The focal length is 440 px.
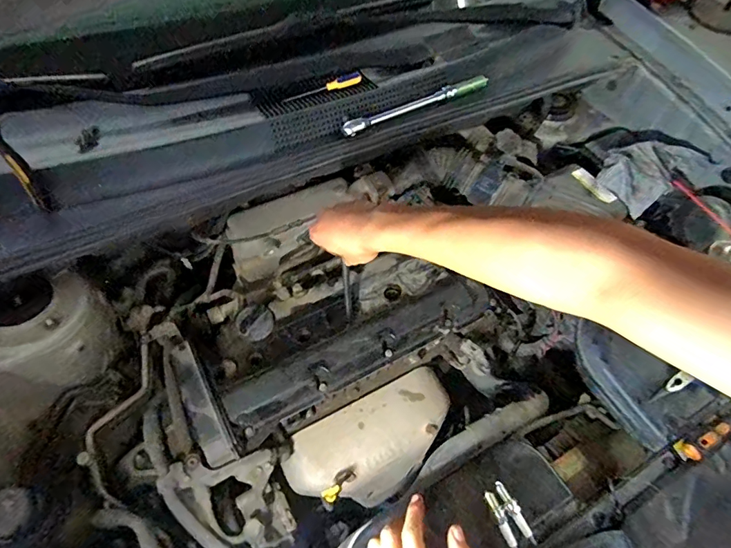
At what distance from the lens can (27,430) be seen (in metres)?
0.661

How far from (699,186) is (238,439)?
1.020 m

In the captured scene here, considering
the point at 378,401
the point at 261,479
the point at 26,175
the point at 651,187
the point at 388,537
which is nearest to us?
the point at 388,537

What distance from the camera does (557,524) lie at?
534 millimetres

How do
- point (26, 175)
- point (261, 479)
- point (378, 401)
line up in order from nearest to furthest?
point (26, 175) < point (261, 479) < point (378, 401)

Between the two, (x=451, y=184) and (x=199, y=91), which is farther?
(x=451, y=184)

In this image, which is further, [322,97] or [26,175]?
[322,97]

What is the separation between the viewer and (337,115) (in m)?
0.702

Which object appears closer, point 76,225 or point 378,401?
point 76,225

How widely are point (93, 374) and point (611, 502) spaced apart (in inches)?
31.63

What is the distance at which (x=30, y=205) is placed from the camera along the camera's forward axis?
59.3 centimetres

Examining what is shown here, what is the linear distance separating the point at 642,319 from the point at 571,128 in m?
0.834

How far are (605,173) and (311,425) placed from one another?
0.756 m

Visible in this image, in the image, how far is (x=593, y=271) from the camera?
35.6cm

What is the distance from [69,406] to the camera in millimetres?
730

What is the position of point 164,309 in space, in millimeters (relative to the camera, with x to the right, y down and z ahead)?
(-412, 72, 897)

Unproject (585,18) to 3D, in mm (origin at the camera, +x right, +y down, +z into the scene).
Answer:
(492, -573, 997)

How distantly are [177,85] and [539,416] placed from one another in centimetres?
74.8

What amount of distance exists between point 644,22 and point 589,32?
0.367 ft

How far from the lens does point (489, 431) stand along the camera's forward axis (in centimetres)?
65.1

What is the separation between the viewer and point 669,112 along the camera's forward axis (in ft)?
3.073

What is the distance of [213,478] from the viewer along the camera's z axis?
652 millimetres

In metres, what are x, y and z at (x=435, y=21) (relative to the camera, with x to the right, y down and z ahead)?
(0.131, -0.473, 0.829)
